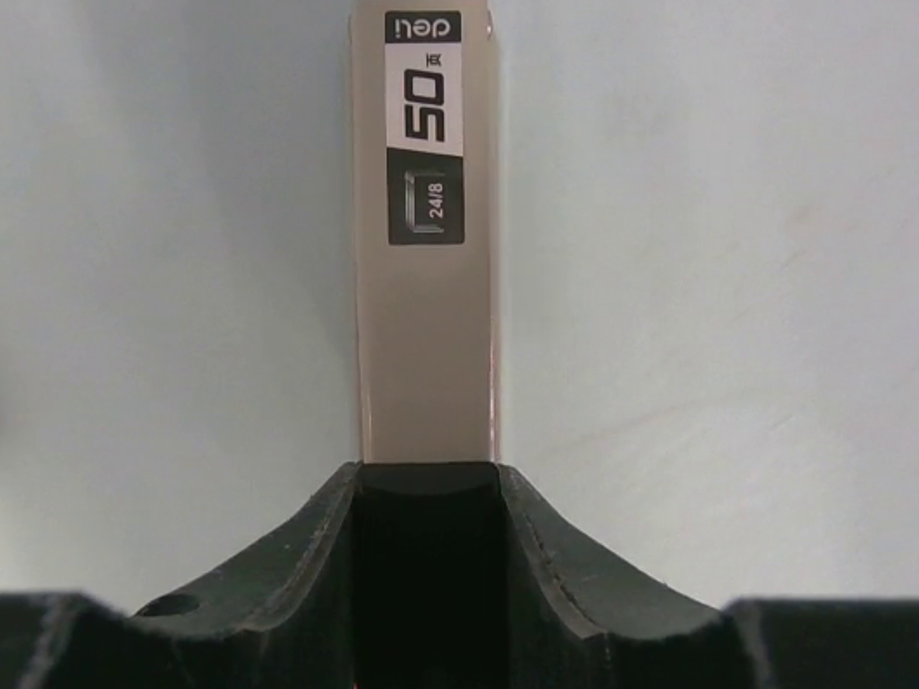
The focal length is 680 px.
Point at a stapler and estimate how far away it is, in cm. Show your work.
Position in the image: (425, 294)
Endpoints: (353, 232), (494, 228)
Span in pixels = sqrt((494 - 353)**2 + (232 - 228)**2) = 141 px
Real span ~ 2.4 cm
Depth = focal length * real span / span in pixels = 680 * 2.4 / 141 = 11.6 cm
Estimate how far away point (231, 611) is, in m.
0.073
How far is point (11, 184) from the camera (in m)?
0.160
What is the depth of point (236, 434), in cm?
17.3
